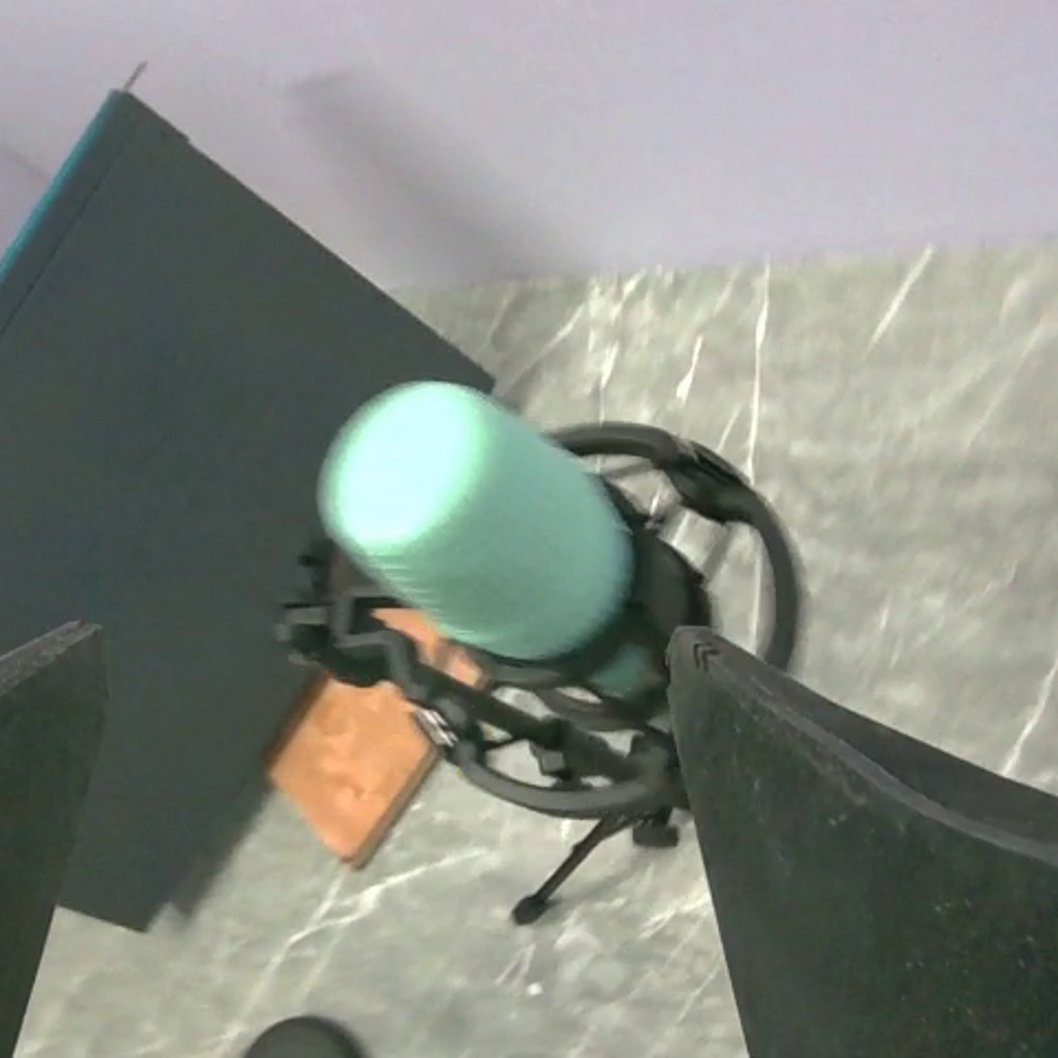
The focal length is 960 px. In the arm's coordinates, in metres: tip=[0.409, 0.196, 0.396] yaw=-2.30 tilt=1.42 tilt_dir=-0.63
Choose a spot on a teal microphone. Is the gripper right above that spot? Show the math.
Teal microphone: at (463, 508)
Where the gripper would land: (890, 923)
Offset right in the image ≈ 0.007 m (as if seen from straight overhead; perspective puts the point's pixel left of the landing spot)
Offset up in the image ≈ 0.028 m
Image right, in the arm's axes = (cos(yaw), sin(yaw)) = (cos(-2.30), sin(-2.30)) = (-0.666, -0.746)
Image up, in the arm's axes = (-sin(yaw), cos(yaw)) = (0.746, -0.666)
Move = offset right × image right + offset up × image up = 0.007 × (-0.666, -0.746) + 0.028 × (0.746, -0.666) = (0.016, -0.024) m
Target = tip + move = (0.409, 0.196) + (0.016, -0.024) = (0.425, 0.172) m
Length of the move = √(0.016² + (-0.024)²) = 0.029 m
Lined up (within 0.02 m)? 0.029 ≥ 0.02, so no
